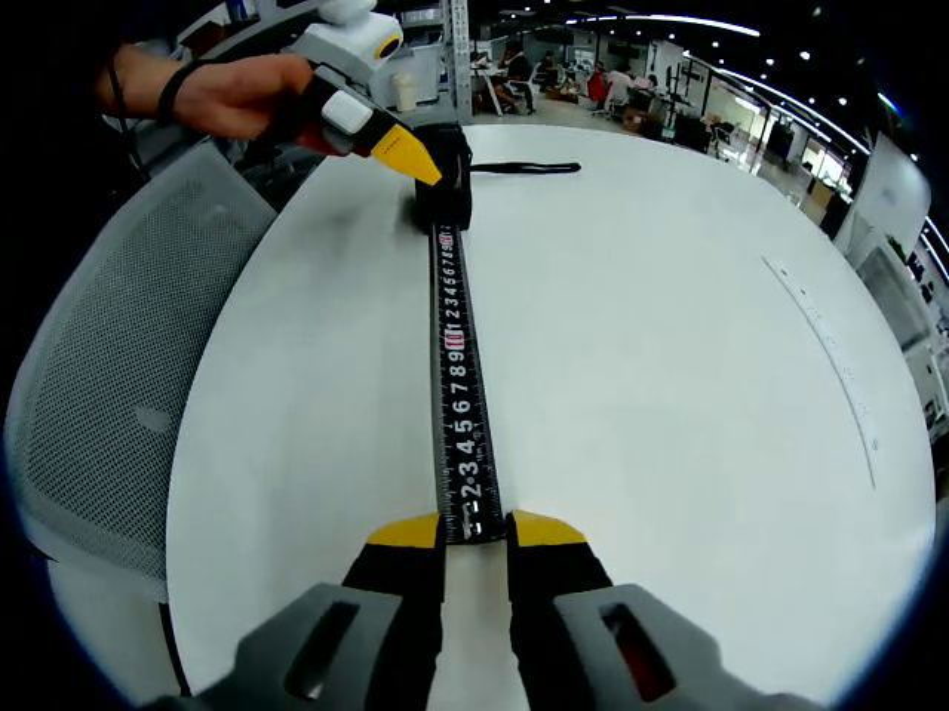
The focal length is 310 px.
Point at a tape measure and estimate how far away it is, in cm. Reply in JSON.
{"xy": [466, 474], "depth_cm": 12.0}
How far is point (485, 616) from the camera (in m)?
0.10
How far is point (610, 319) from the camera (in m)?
0.19
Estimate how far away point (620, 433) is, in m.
0.15
